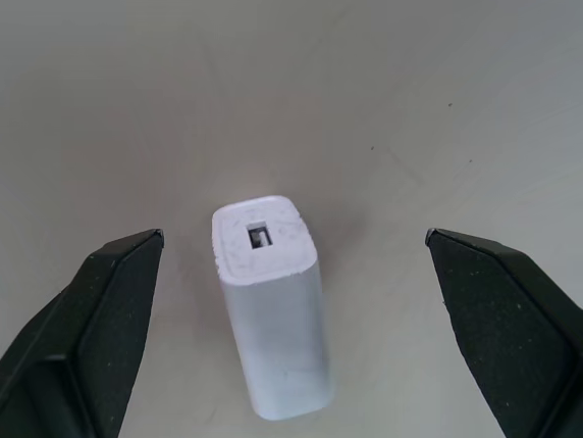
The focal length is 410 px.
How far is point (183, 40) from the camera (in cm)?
9.6
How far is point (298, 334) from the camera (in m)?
0.097
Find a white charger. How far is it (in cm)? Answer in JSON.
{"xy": [264, 249], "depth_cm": 9.6}
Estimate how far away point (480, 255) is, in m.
0.079
